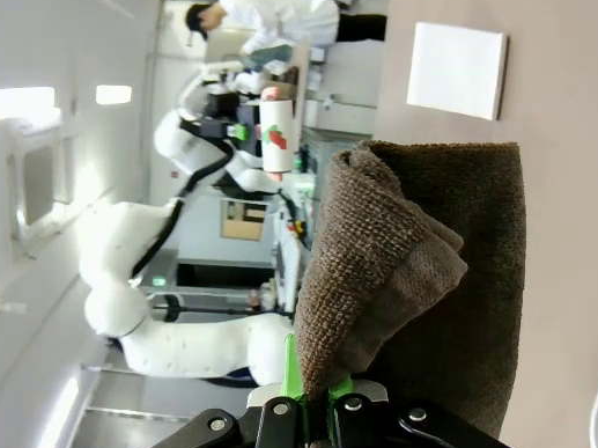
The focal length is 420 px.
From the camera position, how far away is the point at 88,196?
3.60 meters

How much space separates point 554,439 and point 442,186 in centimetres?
34.4

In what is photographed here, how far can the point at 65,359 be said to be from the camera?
300.5 centimetres

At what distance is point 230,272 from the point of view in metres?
5.59

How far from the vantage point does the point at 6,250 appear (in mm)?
2151

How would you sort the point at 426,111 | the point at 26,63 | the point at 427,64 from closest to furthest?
the point at 427,64 → the point at 426,111 → the point at 26,63

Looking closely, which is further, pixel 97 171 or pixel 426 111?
pixel 97 171

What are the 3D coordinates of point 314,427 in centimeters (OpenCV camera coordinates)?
(0.4, 5.7, 11.0)

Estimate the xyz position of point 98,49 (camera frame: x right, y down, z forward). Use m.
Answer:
(-1.860, -1.633, 3.398)

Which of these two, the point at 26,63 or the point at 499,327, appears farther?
the point at 26,63

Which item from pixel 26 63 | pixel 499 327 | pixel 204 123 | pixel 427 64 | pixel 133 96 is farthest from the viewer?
pixel 133 96

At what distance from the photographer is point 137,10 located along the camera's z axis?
170.39 inches

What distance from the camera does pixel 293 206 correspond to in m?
2.58

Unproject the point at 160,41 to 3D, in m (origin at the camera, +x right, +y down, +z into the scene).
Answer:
(-1.823, -2.408, 5.002)

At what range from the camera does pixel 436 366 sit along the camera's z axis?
0.424 feet

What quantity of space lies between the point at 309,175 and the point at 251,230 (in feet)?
3.88

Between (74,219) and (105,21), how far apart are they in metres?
1.91

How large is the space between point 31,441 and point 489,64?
3.19m

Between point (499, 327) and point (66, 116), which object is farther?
point (66, 116)

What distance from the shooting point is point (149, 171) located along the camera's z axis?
17.400 ft

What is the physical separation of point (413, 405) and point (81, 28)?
3757mm

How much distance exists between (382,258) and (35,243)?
3105mm

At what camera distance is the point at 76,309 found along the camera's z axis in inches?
130.34
